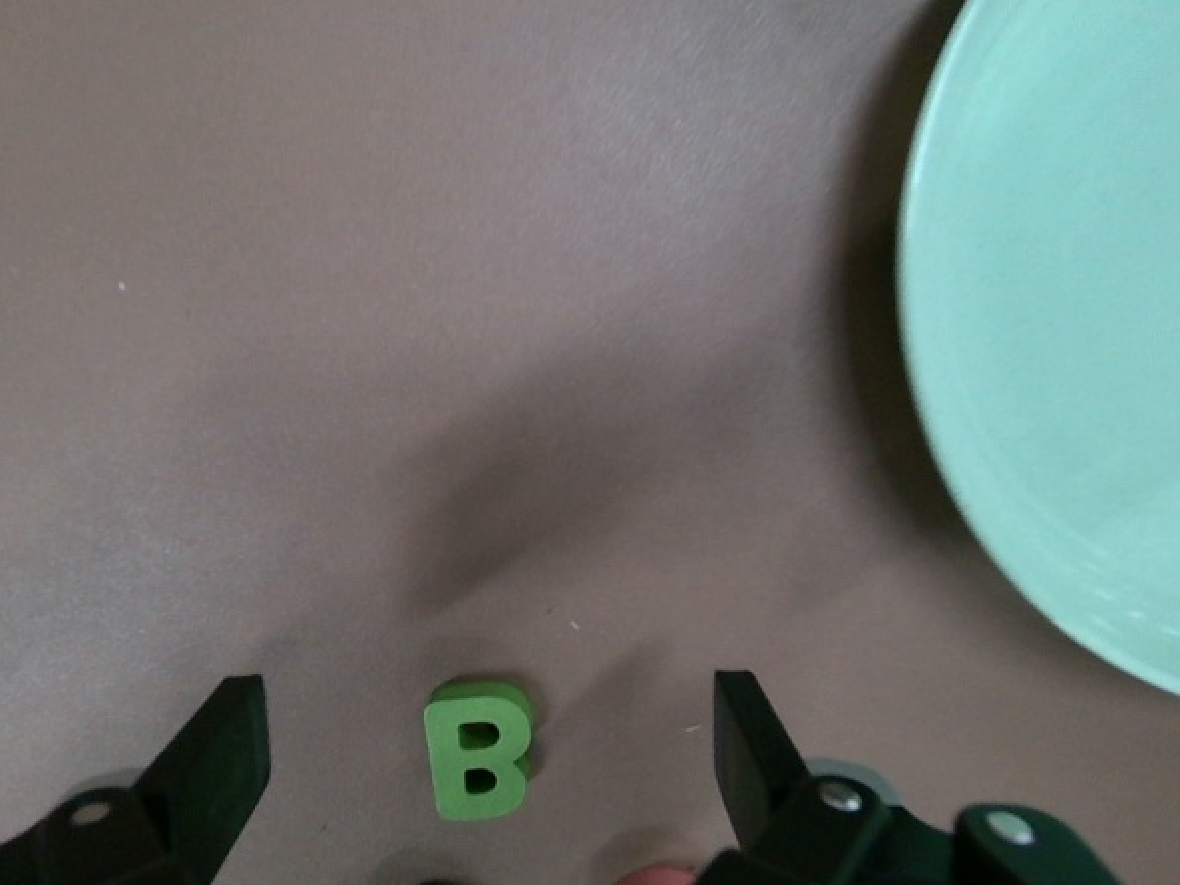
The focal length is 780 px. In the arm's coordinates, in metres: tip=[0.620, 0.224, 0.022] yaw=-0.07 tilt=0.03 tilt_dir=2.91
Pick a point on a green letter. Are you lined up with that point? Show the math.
Green letter: pixel (477, 723)
Spot straight below the gripper: (499, 638)
Error right in the image ≈ -0.006 m
Error up in the image ≈ -0.021 m
Image right, in the arm's axes = (cos(yaw), sin(yaw)) = (cos(-0.07), sin(-0.07)) = (0.998, -0.070)
Image up, in the arm's axes = (-sin(yaw), cos(yaw)) = (0.070, 0.998)
Move = error right × image right + error up × image up = -0.006 × (0.998, -0.070) + (-0.021) × (0.070, 0.998) = (-0.007, -0.021) m
New position = tip + move = (0.620, 0.224) + (-0.007, -0.021) = (0.613, 0.203) m
Distance to move = √((-0.007)² + (-0.021)²) = 0.022 m
Lined up (within 0.02 m)? 0.022 ≥ 0.02, so no
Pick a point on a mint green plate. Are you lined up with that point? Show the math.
Mint green plate: pixel (1040, 246)
Spot straight below the gripper: (499, 638)
Error right in the image ≈ 0.124 m
Error up in the image ≈ 0.093 m
Image right, in the arm's axes = (cos(yaw), sin(yaw)) = (cos(-0.07), sin(-0.07)) = (0.998, -0.070)
Image up, in the arm's axes = (-sin(yaw), cos(yaw)) = (0.070, 0.998)
Move = error right × image right + error up × image up = 0.124 × (0.998, -0.070) + 0.093 × (0.070, 0.998) = (0.130, 0.084) m
New position = tip + move = (0.620, 0.224) + (0.130, 0.084) = (0.750, 0.308) m
Distance to move = √(0.130² + 0.084²) = 0.155 m
Lined up (within 0.02 m)? 0.155 ≥ 0.02, so no
